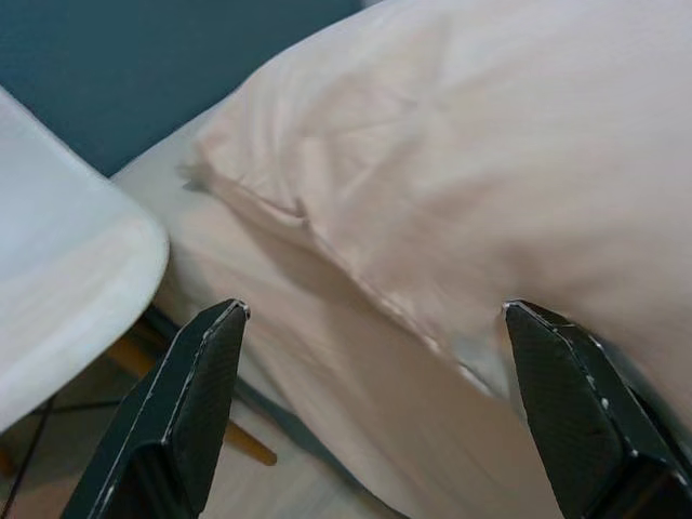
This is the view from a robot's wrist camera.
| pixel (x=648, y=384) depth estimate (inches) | 3.3 |
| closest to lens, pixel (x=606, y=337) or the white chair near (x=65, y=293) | pixel (x=606, y=337) |
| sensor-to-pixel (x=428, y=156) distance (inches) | 5.4 |
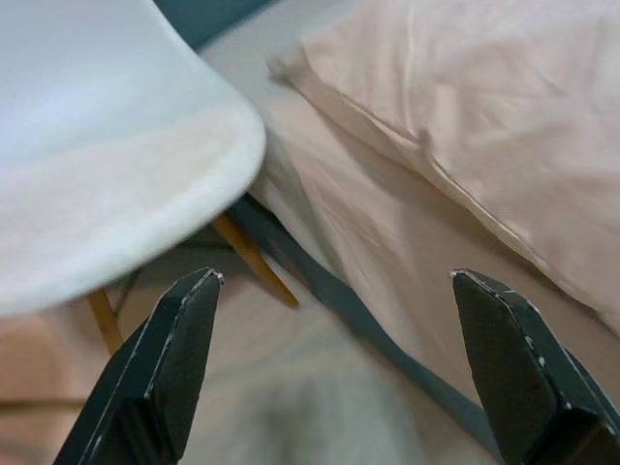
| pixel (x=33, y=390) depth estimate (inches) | 30.3 |
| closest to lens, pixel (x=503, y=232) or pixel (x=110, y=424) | pixel (x=110, y=424) |
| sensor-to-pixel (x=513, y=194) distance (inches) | 9.0 |
